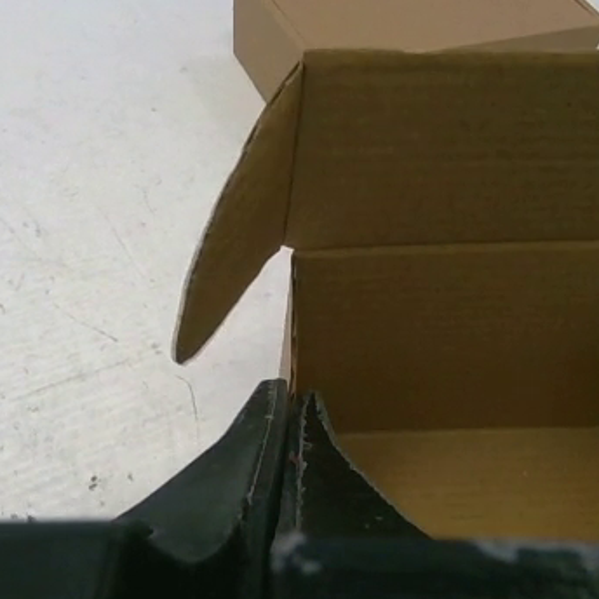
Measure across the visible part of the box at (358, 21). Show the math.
True size ≈ 19.6 cm
Edge pixels: (234, 33), (585, 2)
Apparent size = √((585 − 234)² + (33 − 2)²) = 352 px
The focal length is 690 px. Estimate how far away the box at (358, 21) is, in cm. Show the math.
Distance from the camera = focal length × true size / apparent size = 690 × 19.6 / 352 = 38.4 cm
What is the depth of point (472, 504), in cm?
23.8
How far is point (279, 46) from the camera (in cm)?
33.4
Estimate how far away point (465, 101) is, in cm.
12.9
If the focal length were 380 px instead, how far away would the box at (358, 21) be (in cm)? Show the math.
Distance from the camera = focal length × true size / apparent size = 380 × 19.6 / 352 = 21.2 cm
